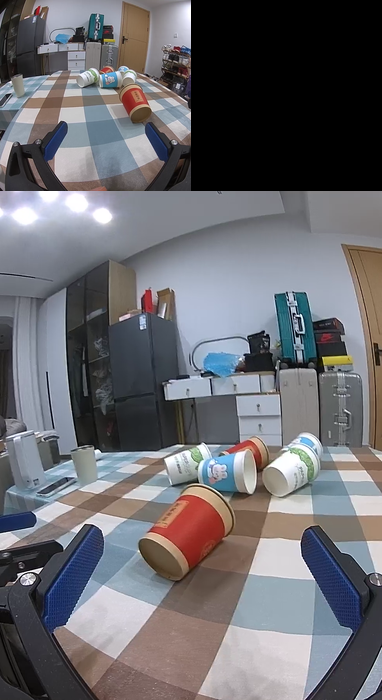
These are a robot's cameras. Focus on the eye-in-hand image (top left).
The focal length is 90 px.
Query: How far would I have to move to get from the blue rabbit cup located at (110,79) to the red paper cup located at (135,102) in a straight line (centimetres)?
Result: 18.5 cm
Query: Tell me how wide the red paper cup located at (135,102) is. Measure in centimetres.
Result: 5.9 cm
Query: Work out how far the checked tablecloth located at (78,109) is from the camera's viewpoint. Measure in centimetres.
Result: 25.0 cm
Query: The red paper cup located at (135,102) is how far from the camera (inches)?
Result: 8.0 in
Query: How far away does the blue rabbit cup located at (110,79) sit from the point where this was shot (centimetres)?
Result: 36.4 cm
